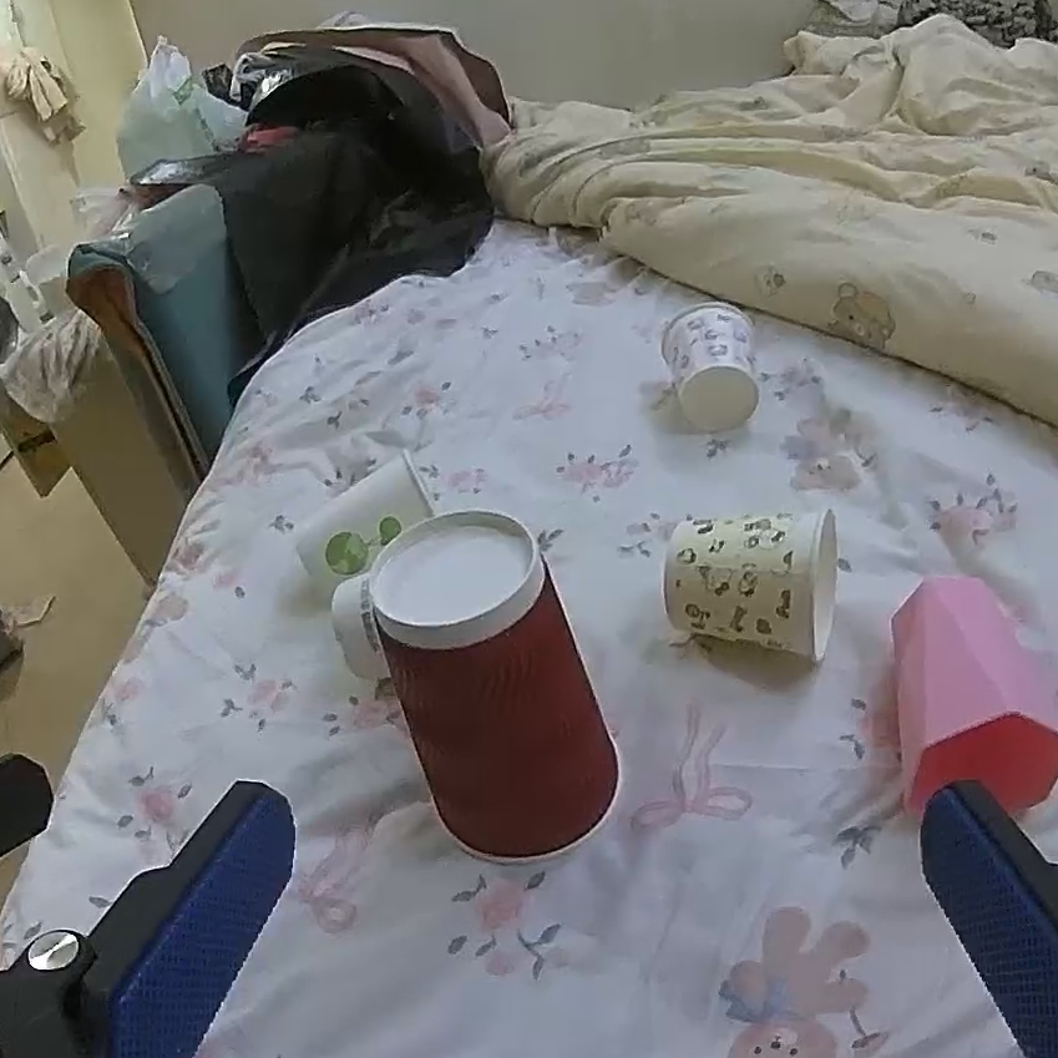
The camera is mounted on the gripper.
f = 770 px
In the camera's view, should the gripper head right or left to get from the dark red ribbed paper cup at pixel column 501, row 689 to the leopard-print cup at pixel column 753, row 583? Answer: Right
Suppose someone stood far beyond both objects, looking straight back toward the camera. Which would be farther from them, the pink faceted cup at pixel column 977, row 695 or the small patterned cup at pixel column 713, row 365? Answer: The pink faceted cup
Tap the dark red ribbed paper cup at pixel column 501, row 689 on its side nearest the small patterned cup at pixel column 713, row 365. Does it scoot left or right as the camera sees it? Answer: Left
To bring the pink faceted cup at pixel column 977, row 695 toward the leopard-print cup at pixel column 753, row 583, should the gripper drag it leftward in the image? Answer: Yes
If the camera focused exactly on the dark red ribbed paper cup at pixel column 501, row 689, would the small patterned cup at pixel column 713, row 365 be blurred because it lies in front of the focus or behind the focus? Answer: Behind the focus
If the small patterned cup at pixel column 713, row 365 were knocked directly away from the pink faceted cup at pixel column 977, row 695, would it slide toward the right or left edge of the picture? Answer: Left
